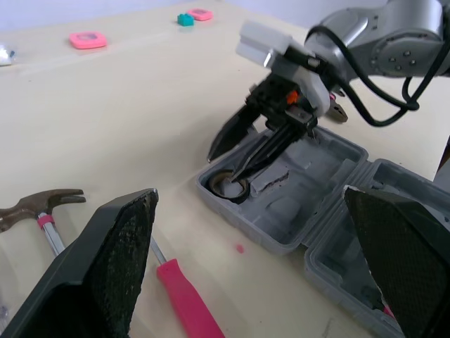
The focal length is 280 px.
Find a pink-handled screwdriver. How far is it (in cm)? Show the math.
Pixel: (197, 320)
Opposite edges: (170, 298), (191, 285)
Size in pixels = sqrt((191 - 170)^2 + (298 - 285)^2) = 25 px
True size: about 1.8 cm
Distance = focal length * true size / size in pixels = 280 * 1.8 / 25 = 20.2 cm
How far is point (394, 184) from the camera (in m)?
0.322
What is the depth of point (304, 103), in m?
0.259
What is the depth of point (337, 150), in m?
0.357
